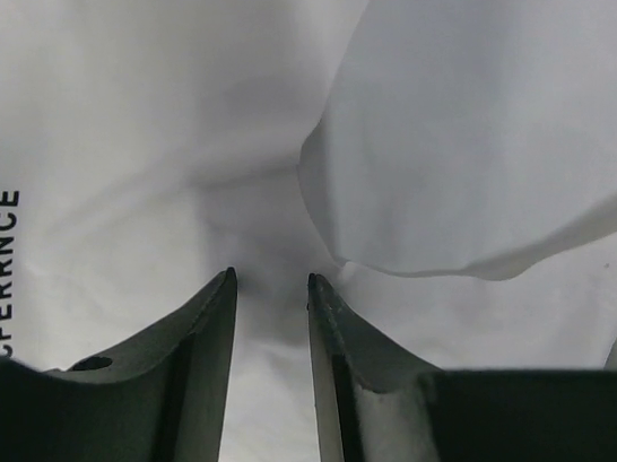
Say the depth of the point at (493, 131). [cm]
13.5

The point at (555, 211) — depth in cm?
14.2

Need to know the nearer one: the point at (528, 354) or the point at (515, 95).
point at (515, 95)

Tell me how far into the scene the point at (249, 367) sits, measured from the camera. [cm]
16.4

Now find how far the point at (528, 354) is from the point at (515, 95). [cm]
8.9

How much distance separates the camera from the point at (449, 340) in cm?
15.7

